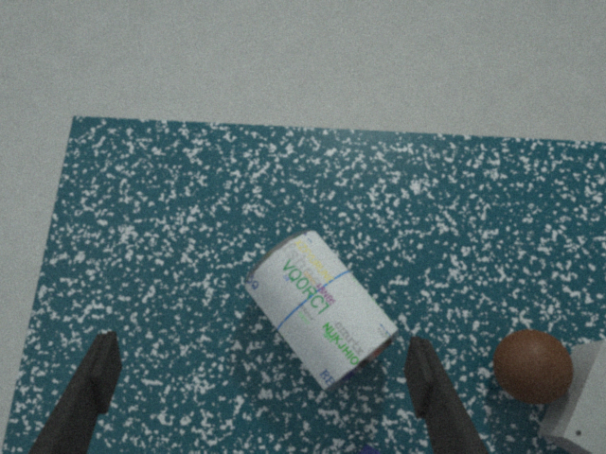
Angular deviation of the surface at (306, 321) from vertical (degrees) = 60 deg
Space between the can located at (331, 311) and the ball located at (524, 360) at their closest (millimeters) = 78 millimetres
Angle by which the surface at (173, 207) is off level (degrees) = 0 deg
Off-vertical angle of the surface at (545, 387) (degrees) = 54 deg
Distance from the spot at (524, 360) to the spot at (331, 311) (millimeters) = 148 millimetres
